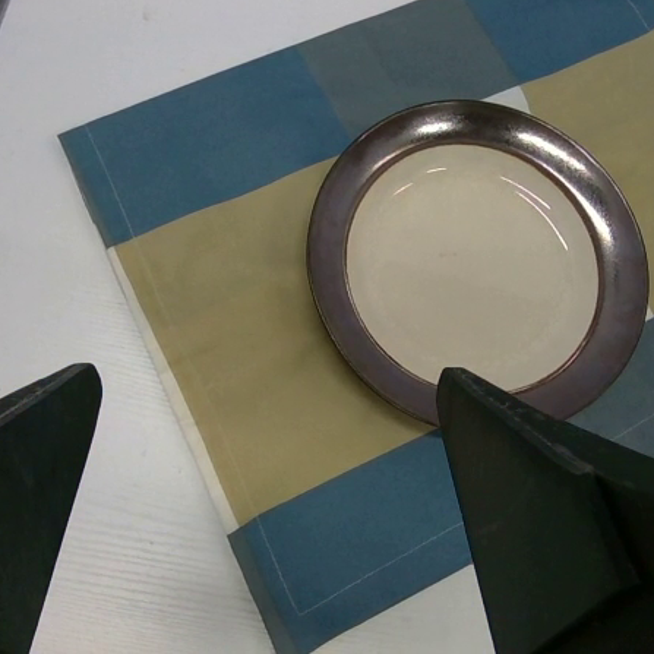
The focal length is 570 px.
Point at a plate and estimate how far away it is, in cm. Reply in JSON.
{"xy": [476, 245], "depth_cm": 38.4}
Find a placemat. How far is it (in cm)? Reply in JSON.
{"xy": [199, 179], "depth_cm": 38.9}
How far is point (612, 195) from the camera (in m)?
0.38
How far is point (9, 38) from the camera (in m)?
0.41
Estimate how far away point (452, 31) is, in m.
0.43
